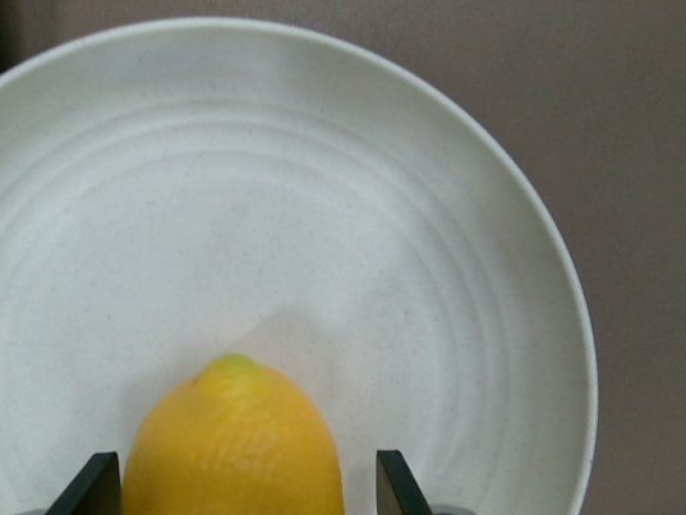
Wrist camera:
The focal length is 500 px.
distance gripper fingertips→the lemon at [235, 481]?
43 millimeters
